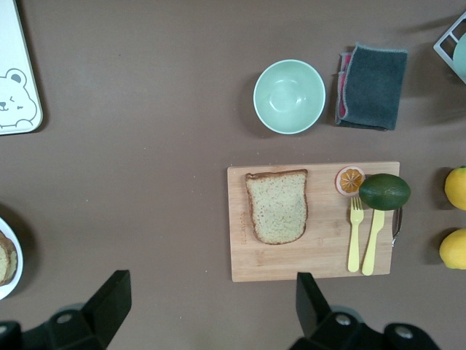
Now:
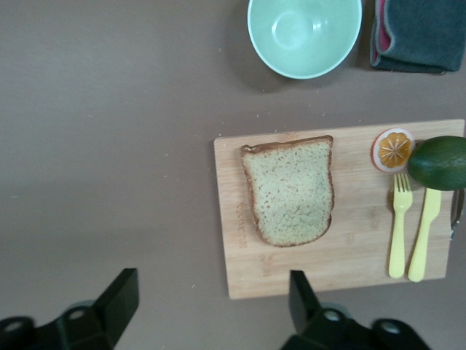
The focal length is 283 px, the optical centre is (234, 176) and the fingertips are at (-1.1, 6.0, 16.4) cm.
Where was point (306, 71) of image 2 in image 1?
[290, 129]
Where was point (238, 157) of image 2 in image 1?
[243, 181]
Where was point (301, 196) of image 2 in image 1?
[285, 209]
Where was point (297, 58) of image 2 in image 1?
[284, 119]
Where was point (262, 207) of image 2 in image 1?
[258, 216]
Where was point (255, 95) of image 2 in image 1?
[256, 139]
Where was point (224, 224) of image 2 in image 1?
[231, 227]
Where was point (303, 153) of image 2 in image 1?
[287, 180]
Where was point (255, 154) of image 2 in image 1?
[255, 180]
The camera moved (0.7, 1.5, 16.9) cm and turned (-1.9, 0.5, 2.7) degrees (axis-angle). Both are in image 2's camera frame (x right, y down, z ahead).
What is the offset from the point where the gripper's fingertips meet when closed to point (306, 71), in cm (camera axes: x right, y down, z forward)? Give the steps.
Match in image 1: (290, 129)
Lens distortion: small
Without the rotation = (290, 129) rotated by (1.9, -0.5, -2.7) degrees = (285, 117)
Disparity in y = 117 - 71 = 46 px
Pixels from centre = 117 - 176 = -59 px
Depth = (focal length × move down - pixels from centre × move ahead) / disparity = (283 × 1.5 - (-59) × 16.9) / 46 = (424.5 - (-997.1)) / 46 = 1421.6 / 46 = 30.9 cm
Right of the camera = (x - centre x) × depth / focal length = (306 - 234) × 30.9 / 283 = 7.9 cm
Down from the camera = (y - centre y) × depth / focal length = (71 - 176) × 30.9 / 283 = -11.5 cm
Offset = (right, down, depth) - fingertips = (7.9, -11.5, 30.9) - (-1.1, 6.0, 16.4) = (9.0, -17.5, 14.5) cm
Between the fingers? no
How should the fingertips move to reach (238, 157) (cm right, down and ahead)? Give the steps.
Match in image 1: (243, 181)
Lens distortion: small, but there's too little parallax to triangulate reliably
Estimated depth ≈ 36.7 cm
Right of the camera = (x - centre x) × depth / focal length = (238 - 234) × 36.7 / 283 = 0.5 cm
Down from the camera = (y - centre y) × depth / focal length = (157 - 176) × 36.7 / 283 = -2.5 cm
Offset = (right, down, depth) - fingertips = (0.5, -2.5, 36.7) - (-1.1, 6.0, 16.4) = (1.6, -8.5, 20.3) cm
Between the fingers? no
